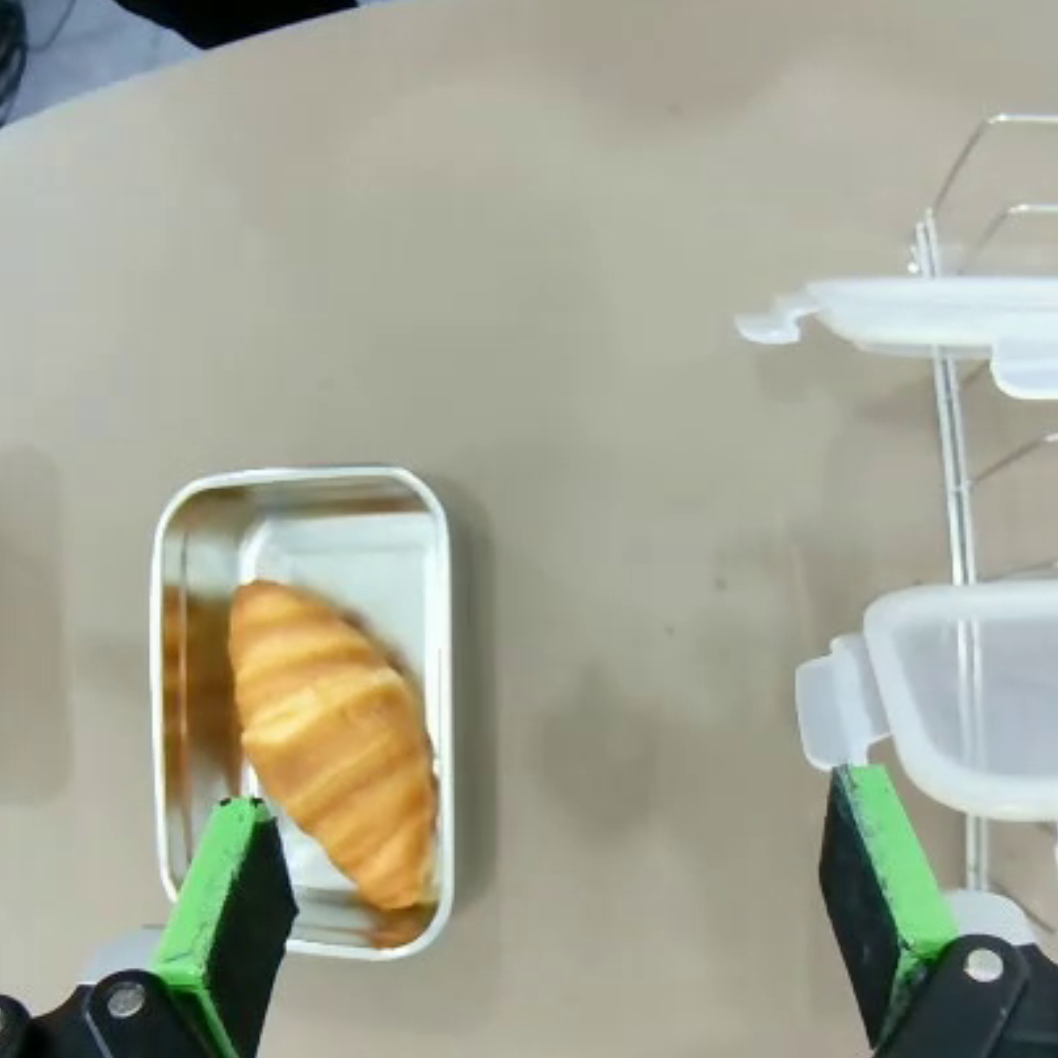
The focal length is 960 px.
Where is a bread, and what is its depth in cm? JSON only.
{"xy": [332, 715], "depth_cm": 35.7}
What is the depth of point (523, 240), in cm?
39.5
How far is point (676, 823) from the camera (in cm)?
37.1
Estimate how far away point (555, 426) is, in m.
0.39
